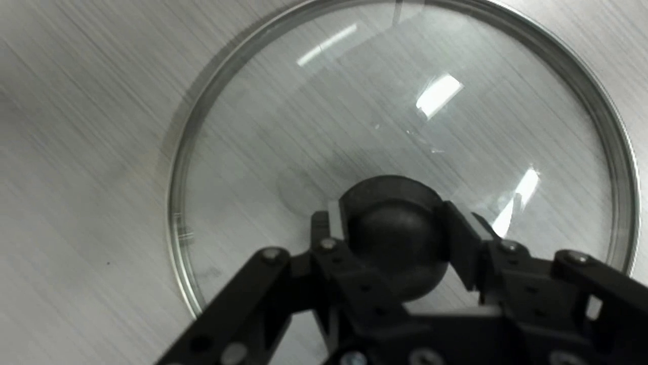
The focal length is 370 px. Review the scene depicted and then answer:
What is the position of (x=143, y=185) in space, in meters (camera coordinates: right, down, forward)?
(-0.109, 0.001, 0.221)

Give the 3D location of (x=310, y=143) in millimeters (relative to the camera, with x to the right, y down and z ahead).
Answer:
(-8, -23, 208)

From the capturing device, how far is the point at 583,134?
19.3 cm

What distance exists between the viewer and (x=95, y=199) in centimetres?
22.5

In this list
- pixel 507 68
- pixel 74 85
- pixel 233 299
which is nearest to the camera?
pixel 233 299

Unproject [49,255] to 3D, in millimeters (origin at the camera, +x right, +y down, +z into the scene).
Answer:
(-173, 45, 233)

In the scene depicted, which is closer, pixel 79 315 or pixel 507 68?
pixel 507 68

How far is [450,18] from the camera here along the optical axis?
192 mm

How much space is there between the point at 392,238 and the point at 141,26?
179mm

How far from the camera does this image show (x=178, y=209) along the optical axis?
8.71 inches

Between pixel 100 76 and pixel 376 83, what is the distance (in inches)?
6.20

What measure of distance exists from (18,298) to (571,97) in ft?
1.142

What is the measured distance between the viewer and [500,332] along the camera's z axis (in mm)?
91

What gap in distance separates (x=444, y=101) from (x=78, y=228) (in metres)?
0.229

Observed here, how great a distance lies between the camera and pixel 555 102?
0.192 m

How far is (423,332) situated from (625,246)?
0.180 m

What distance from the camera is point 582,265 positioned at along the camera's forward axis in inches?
4.51

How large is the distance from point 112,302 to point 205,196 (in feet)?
0.307

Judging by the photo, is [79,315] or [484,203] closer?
[484,203]

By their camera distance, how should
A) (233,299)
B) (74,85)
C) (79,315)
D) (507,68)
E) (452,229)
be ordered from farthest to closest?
(79,315) → (74,85) → (507,68) → (452,229) → (233,299)

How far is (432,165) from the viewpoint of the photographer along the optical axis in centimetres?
20.3

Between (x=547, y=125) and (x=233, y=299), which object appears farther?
(x=547, y=125)

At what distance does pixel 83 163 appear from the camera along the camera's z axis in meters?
0.223
